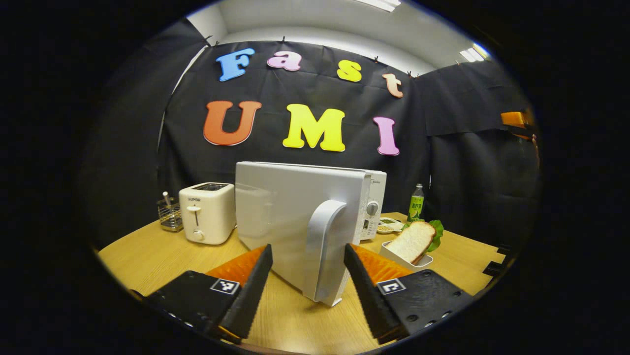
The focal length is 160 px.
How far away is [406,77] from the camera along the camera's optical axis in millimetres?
972

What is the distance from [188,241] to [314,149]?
2.467ft

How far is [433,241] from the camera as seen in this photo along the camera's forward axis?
0.887ft

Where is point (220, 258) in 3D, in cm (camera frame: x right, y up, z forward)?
(-21.9, -20.8, 28.0)

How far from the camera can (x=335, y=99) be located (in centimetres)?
86.1

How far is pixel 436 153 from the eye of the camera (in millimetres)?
923

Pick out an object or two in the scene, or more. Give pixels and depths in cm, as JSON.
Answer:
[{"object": "microwave door handle", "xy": [316, 252], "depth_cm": 14.7}]

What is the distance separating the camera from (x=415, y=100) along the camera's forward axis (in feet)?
3.227

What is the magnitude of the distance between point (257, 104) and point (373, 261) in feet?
2.984

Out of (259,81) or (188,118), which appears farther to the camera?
(259,81)

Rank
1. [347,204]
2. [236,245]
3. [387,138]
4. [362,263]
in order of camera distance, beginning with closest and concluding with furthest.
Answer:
[362,263] < [347,204] < [236,245] < [387,138]

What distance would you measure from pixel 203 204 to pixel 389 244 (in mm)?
483

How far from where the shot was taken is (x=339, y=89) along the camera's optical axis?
33.90 inches

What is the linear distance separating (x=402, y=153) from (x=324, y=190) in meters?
1.027

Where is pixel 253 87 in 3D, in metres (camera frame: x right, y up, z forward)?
(-0.352, 0.614, 0.719)

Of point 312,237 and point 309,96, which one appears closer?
point 312,237

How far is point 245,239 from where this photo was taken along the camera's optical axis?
31.9 centimetres

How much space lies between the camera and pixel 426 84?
874 millimetres
